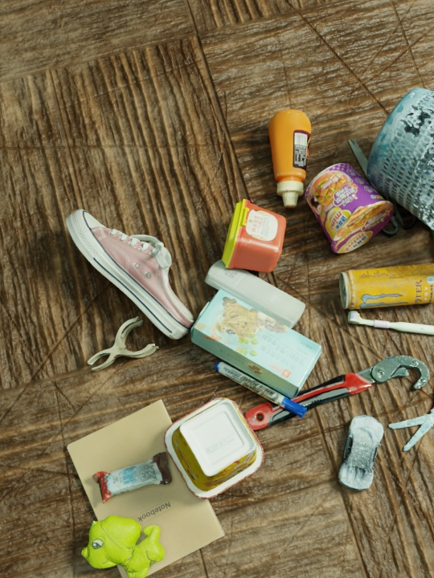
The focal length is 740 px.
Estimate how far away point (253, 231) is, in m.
1.04
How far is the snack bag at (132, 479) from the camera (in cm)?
100.3
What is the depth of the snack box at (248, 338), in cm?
104.7
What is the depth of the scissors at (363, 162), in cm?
115.1
